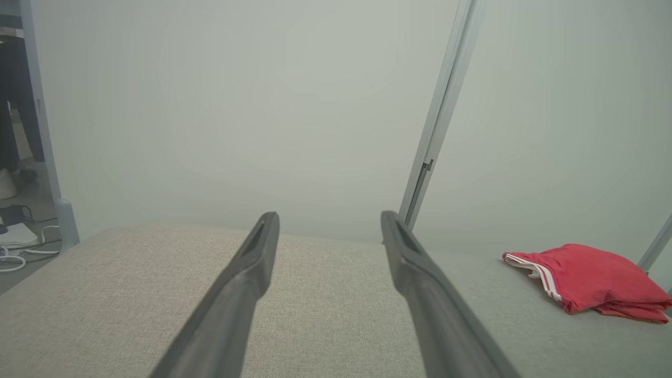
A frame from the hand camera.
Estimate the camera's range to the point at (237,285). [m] It's about 0.071 m away.
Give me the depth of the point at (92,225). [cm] Looks like 70.8 cm.
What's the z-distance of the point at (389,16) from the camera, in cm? Depth: 58.9 cm.
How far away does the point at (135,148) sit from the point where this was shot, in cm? I'd say 64.3 cm.
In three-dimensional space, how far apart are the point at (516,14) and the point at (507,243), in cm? They're about 67.8 cm apart.
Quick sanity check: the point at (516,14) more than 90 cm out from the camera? nope
